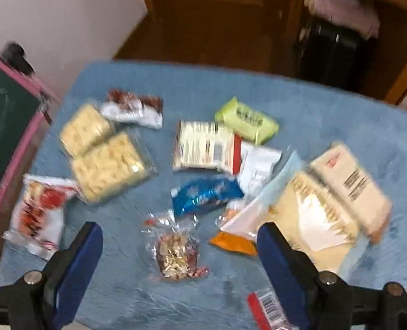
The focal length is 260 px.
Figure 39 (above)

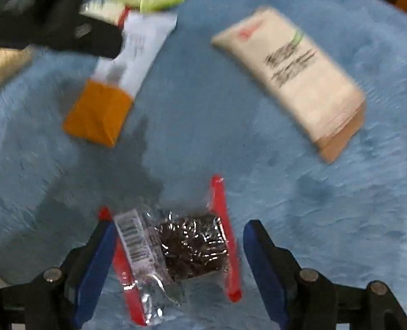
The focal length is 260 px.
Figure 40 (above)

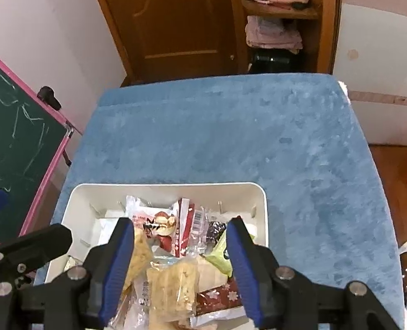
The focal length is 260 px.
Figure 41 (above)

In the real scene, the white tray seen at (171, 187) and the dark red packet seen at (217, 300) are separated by 7.2 in, point to point.
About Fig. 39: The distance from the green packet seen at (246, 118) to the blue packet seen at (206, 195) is 4.5 in.
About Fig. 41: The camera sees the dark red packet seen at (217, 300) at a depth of 12.0 in.
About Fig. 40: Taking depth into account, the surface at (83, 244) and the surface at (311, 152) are 6.9 in apart.
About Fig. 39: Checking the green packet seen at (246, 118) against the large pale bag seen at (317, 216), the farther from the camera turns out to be the green packet.
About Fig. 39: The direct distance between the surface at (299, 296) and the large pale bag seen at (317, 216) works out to 7.6 in.
